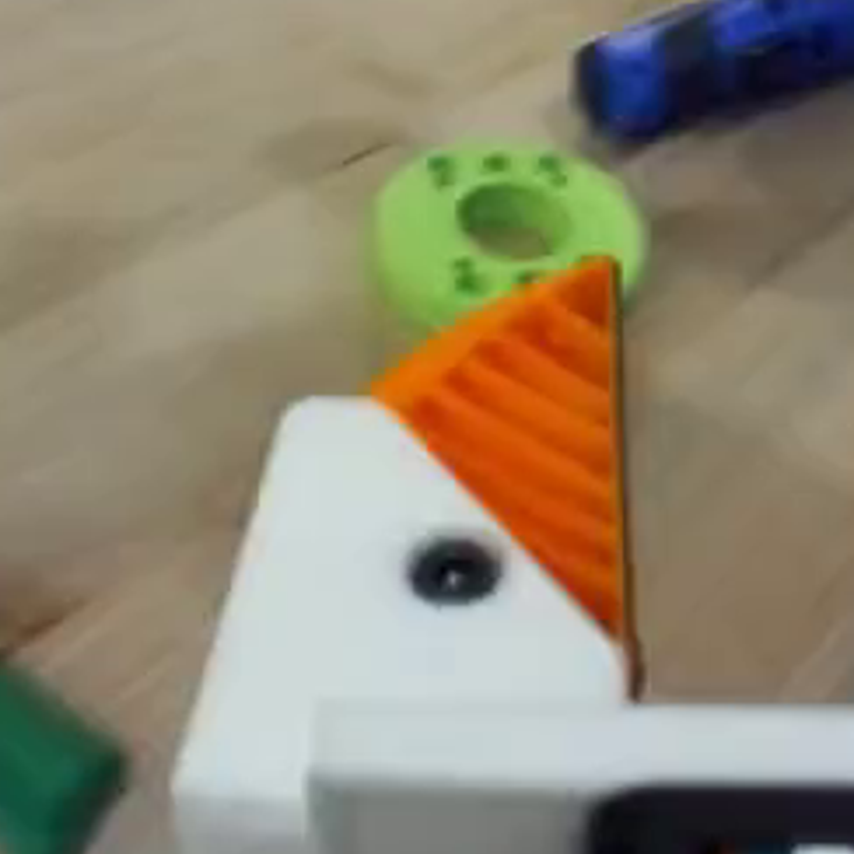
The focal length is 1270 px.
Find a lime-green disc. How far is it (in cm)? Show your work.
Location: (495, 211)
Edge pixels: (375, 251), (632, 201)
Apparent size = √((632 - 375)² + (251 - 201)²) = 262 px
Actual size ≈ 8.9 cm
Depth = focal length × actual size / apparent size = 1270 × 8.9 / 262 = 43.1 cm
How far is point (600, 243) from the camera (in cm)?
41.6
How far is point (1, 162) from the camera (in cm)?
42.1
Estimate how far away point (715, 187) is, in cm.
48.3
